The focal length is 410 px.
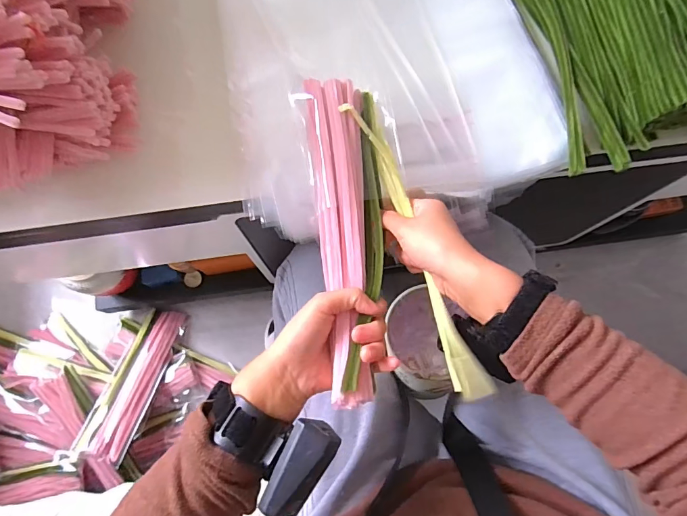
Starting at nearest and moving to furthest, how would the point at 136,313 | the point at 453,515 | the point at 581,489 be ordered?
the point at 453,515, the point at 581,489, the point at 136,313

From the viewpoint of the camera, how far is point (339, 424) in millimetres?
451

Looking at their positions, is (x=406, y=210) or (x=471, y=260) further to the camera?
(x=406, y=210)

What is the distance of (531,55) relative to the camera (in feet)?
1.427

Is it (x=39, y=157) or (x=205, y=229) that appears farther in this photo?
(x=205, y=229)

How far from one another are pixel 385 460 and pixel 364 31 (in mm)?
467

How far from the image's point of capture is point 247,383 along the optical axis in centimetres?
31.6

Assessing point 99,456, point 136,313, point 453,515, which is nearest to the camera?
point 453,515

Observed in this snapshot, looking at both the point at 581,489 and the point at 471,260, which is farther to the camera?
the point at 581,489

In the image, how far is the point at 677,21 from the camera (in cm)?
39.5

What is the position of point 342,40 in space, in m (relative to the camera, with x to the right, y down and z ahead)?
(-0.001, -0.234, 0.439)

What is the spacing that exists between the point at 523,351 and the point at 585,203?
615 millimetres

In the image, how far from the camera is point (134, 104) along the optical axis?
41.9 cm

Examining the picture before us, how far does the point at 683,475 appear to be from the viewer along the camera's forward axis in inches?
10.00

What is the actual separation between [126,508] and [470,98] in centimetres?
46.3

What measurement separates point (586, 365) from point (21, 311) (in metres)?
1.081

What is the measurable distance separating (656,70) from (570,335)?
0.296 meters

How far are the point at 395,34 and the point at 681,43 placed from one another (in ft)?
0.903

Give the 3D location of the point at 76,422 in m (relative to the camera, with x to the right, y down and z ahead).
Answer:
(-0.521, 0.321, 0.794)

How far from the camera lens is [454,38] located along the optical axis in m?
0.441

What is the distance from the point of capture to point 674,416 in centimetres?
25.5

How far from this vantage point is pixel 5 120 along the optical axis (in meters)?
0.279

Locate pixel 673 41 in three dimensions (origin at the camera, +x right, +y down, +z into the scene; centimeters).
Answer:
(31.8, -20.8, 39.3)
